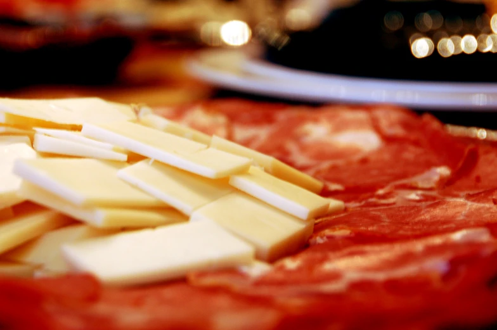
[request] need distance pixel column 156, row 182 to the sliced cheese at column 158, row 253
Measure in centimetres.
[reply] Taking depth into account, pixel column 156, row 182 and the sliced cheese at column 158, row 253 are 2.8 cm apart.
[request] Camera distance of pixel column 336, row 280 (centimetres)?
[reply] Looking through the camera, pixel column 336, row 280 is about 24.4 cm away.
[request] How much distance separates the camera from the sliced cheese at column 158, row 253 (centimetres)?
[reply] Relative to the camera, the sliced cheese at column 158, row 253 sits at a depth of 24.9 cm.
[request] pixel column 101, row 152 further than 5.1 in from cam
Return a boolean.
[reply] True
